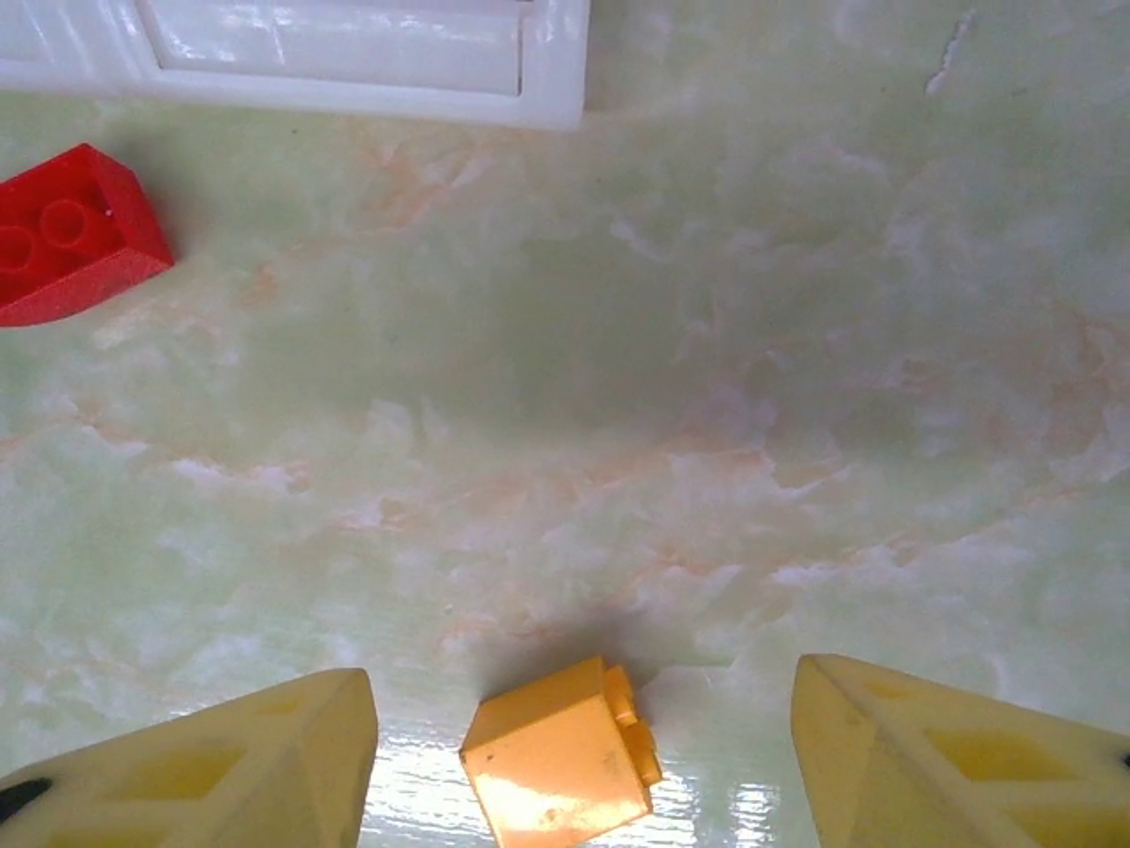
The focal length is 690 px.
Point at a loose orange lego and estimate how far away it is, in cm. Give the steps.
Pixel: (557, 760)
Edges: (478, 794), (648, 726)
Size in the image = sqrt((648 - 478)^2 + (794 - 726)^2) = 183 px
True size: about 4.6 cm
Depth = focal length * true size / size in the image = 690 * 4.6 / 183 = 17.3 cm
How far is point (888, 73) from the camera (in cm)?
19.9
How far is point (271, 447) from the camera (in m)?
0.20
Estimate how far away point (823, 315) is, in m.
0.20
